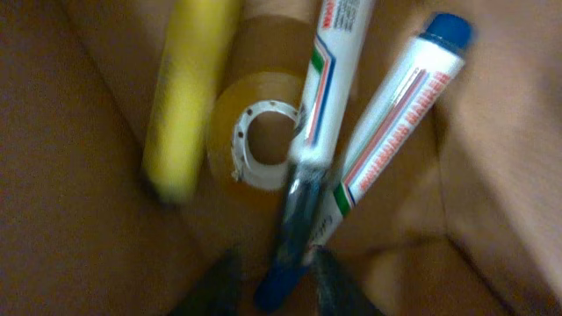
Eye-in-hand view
From the hand camera's perspective, the blue-capped marker @ (430, 62) is offset from the gripper centerline by 6.2 cm up.
Relative to my fingers, the blue-capped marker @ (430, 62) is on my right.
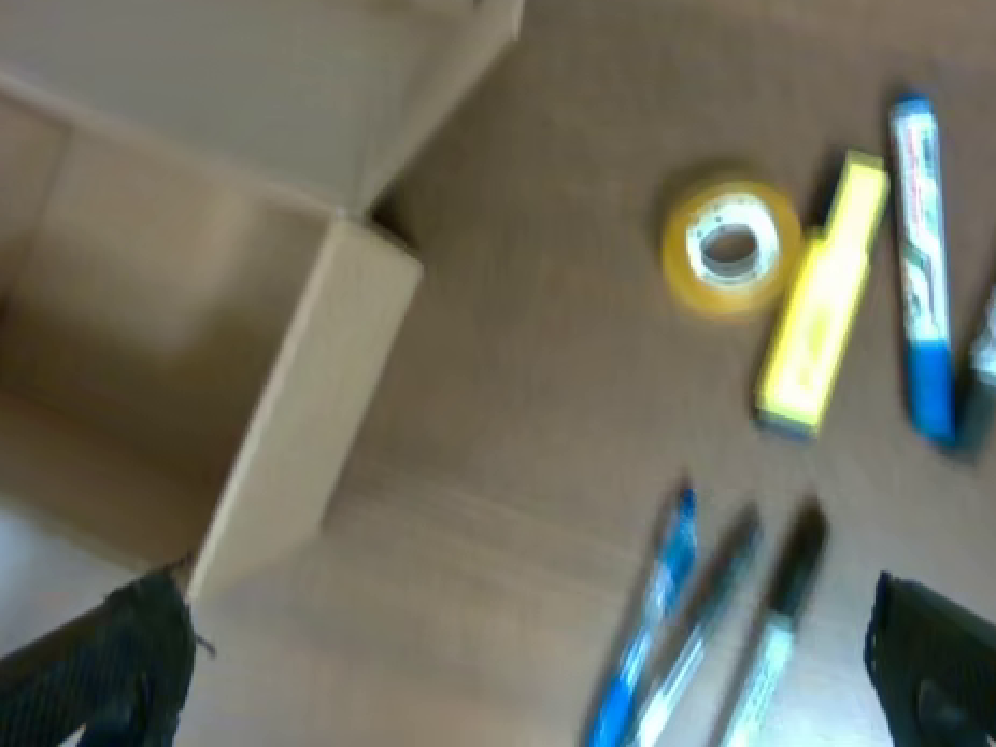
From the hand camera's perspective, the blue-capped marker @ (913, 115) is offset from the gripper centerline by 4.3 cm up.
Relative to my fingers, the blue-capped marker @ (913, 115) is on my right.
